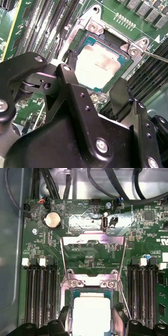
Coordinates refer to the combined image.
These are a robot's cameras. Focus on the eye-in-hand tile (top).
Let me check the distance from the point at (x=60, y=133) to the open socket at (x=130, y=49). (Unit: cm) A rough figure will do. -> Roughly 11 cm.
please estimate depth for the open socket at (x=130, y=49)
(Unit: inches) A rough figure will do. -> It's about 6 in away.
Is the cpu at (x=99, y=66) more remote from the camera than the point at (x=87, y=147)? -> yes
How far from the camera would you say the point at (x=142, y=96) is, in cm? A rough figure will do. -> The camera is 19 cm from the point at (x=142, y=96).
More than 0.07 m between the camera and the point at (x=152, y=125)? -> yes
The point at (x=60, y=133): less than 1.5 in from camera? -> no
